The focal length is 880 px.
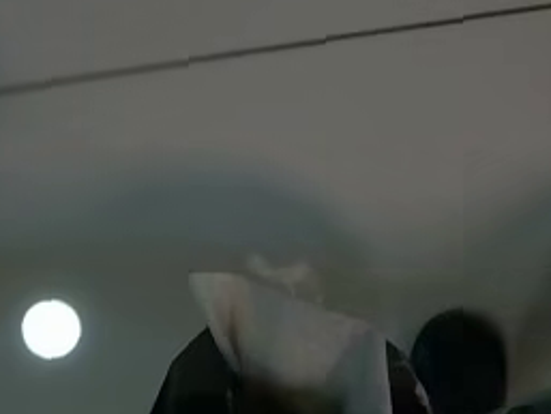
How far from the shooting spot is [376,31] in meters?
0.61

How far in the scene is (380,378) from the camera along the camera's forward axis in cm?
8.4

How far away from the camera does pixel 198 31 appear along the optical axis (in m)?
0.63

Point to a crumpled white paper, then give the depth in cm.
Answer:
[290, 363], 8.5 cm

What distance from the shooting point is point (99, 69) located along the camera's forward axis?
2.108 ft

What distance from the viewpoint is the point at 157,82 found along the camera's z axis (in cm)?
63.3
